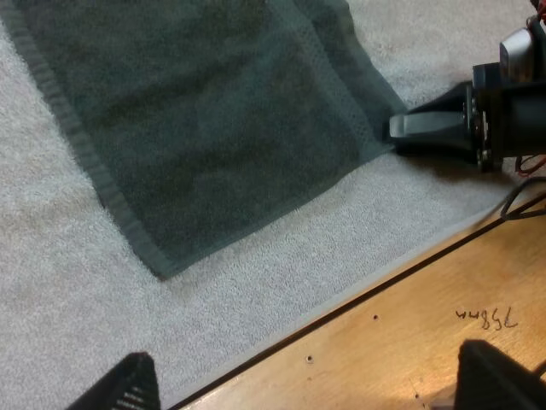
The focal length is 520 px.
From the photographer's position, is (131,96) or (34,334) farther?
(131,96)

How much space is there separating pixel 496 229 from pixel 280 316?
9.69 inches

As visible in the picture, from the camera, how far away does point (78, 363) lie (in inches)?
12.87

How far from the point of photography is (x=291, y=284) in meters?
0.401

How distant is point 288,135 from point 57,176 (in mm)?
178

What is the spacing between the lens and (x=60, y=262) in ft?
1.118

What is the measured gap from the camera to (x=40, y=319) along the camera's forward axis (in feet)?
1.069

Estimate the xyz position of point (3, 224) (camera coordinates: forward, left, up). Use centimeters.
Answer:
(33.4, 17.9, -0.6)

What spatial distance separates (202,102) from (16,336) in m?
0.212

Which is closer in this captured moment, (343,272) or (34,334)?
(34,334)

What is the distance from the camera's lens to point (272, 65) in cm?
43.4

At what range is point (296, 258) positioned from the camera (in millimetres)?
410

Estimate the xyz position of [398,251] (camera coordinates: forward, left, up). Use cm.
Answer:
(45.2, -9.9, -3.2)

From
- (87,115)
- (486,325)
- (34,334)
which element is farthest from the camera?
(486,325)

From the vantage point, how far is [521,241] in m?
0.514

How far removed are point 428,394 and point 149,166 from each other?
0.920 feet

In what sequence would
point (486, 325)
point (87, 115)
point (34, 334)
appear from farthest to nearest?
point (486, 325), point (87, 115), point (34, 334)

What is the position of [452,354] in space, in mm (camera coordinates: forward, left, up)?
(438, -141, -117)

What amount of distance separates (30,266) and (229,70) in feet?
0.677

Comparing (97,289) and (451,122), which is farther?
(451,122)

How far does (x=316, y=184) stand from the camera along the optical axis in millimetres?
434

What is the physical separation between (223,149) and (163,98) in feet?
0.198

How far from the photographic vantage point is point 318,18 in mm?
491
